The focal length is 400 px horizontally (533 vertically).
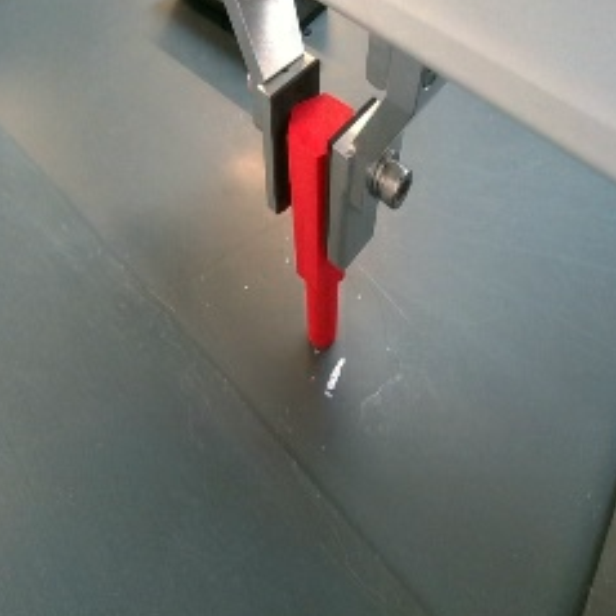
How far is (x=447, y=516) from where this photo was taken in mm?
173

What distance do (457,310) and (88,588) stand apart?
19.3cm

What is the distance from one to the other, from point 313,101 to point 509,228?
151 mm

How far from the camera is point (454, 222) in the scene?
9.25 inches

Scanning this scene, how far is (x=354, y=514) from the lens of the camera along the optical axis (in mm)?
174

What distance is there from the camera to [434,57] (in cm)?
7.3

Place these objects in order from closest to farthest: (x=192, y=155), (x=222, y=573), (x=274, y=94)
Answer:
(x=274, y=94), (x=222, y=573), (x=192, y=155)

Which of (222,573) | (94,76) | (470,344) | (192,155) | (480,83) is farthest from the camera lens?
(94,76)

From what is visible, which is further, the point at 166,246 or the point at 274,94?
the point at 166,246

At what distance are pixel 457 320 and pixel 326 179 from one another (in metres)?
0.112

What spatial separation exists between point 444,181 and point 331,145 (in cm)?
14.8

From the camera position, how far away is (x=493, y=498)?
0.175 metres

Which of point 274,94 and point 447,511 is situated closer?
point 274,94

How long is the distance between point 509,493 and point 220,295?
157 mm

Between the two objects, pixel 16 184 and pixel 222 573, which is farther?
pixel 16 184

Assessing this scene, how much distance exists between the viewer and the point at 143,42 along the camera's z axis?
0.316 metres

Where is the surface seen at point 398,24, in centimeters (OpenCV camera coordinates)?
(1.7, -4.0, 7.6)

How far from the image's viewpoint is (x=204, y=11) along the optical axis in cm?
33.1

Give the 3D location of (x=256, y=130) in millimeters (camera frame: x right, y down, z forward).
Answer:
(-35, -91, 271)

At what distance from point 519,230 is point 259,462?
17.4 cm

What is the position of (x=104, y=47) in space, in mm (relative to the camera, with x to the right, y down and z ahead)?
(-165, -158, 315)

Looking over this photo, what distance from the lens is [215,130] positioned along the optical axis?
27.3 cm

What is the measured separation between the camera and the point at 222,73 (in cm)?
29.7
